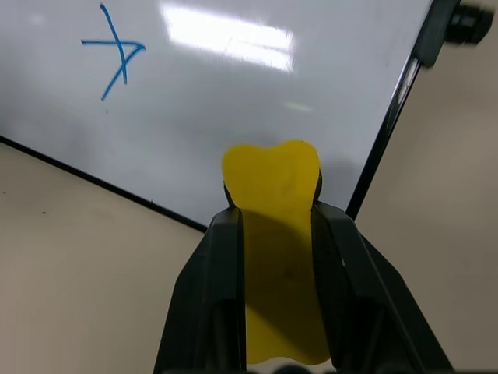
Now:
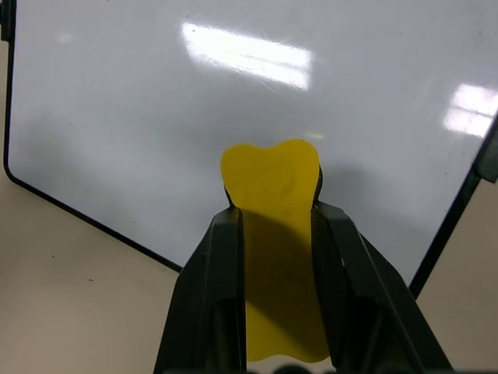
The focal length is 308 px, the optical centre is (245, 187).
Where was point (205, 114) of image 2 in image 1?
[153, 31]
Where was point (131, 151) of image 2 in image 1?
[80, 79]
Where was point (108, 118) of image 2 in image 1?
[54, 45]
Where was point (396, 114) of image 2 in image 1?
[342, 16]
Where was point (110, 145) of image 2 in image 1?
[58, 75]
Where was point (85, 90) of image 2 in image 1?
[28, 15]
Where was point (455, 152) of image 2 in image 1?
[400, 51]
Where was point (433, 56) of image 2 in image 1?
out of view
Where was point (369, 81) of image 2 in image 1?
out of view
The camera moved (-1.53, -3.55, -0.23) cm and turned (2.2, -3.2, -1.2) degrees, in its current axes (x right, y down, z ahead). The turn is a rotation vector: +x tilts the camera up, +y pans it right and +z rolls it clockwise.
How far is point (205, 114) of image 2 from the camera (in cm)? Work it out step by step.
In image 1: (153, 31)
Lens distortion: small
Corrected for the turn = (153, 31) rotated by (-2.2, 3.2, 1.2) degrees = (176, 46)
Parallax in y = 46 - 114 = -68 px
Pixels from centre = 46 - 187 = -141 px
Depth = (focal length × move down - pixels from centre × move ahead) / parallax = (308 × (-3.55) - (-141) × (-0.23)) / (-68) = (-1093.4 - 32.43) / (-68) = -1125.83 / (-68) = 16.6 cm
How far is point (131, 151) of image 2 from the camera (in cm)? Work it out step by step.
In image 1: (80, 79)
Lens distortion: small
Corrected for the turn = (80, 79) rotated by (-2.2, 3.2, 1.2) degrees = (105, 92)
Parallax in y = 92 - 151 = -59 px
Pixels from centre = 92 - 187 = -95 px
Depth = (focal length × move down - pixels from centre × move ahead) / parallax = (308 × (-3.55) - (-95) × (-0.23)) / (-59) = (-1093.4 - 21.85) / (-59) = -1115.25 / (-59) = 18.9 cm
